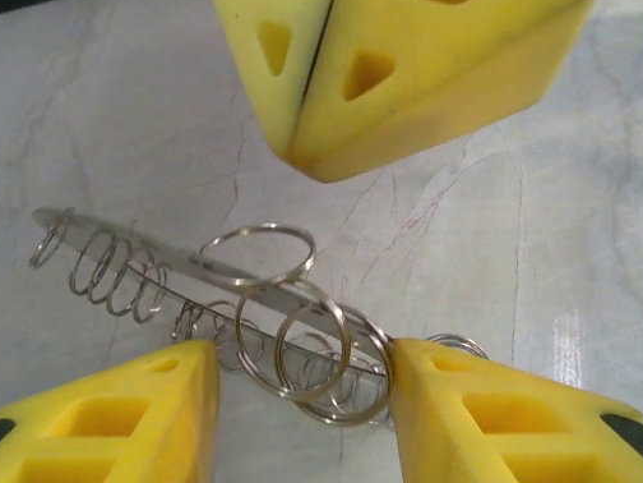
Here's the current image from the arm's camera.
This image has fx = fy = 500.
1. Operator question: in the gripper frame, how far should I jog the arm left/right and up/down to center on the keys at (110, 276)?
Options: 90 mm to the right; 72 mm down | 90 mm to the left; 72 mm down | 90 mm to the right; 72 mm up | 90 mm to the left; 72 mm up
90 mm to the left; 72 mm down
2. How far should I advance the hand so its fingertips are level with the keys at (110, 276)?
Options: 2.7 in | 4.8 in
4.8 in
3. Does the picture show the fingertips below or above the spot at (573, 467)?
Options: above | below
above
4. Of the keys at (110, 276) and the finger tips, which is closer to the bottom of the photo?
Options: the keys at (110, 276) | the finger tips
the finger tips
